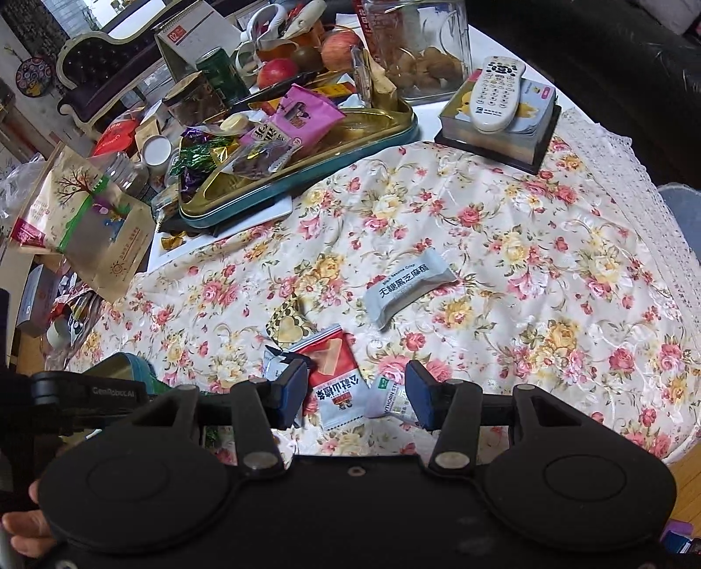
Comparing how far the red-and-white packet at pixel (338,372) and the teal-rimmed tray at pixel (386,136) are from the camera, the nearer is the red-and-white packet.
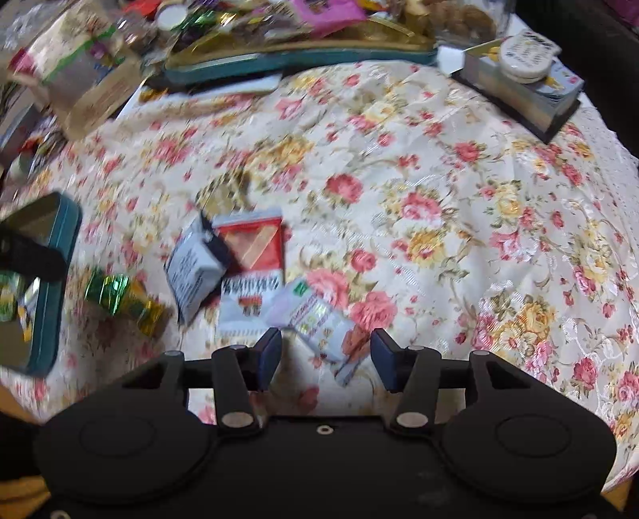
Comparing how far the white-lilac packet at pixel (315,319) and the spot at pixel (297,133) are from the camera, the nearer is the white-lilac packet at pixel (315,319).
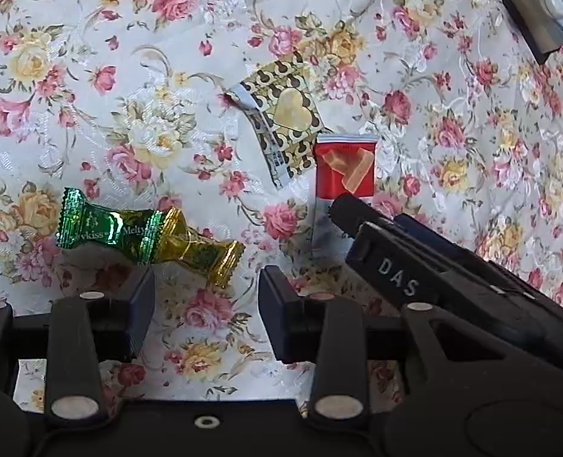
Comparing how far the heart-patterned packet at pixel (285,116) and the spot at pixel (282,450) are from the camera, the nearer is the spot at pixel (282,450).
